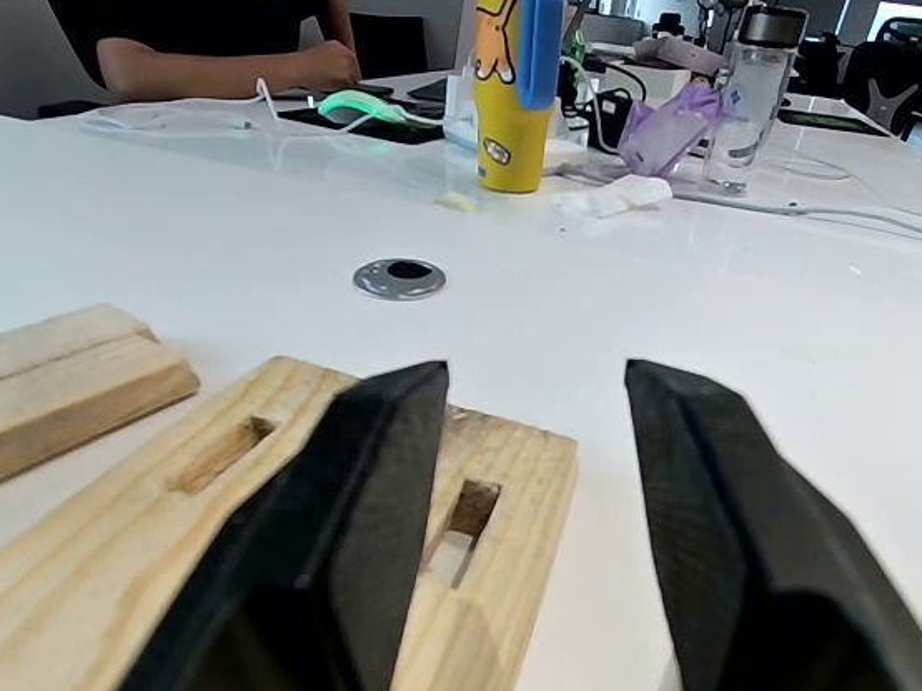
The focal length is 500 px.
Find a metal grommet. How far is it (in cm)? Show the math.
Location: (398, 280)
Endpoints: (353, 279), (445, 279)
Apparent size = 445 - 353 = 92 px
Physical size: about 5.8 cm
Distance = focal length * physical size / apparent size = 500 * 5.8 / 92 = 31.5 cm
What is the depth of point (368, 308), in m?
0.298
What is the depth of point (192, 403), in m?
0.213
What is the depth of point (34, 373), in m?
0.191
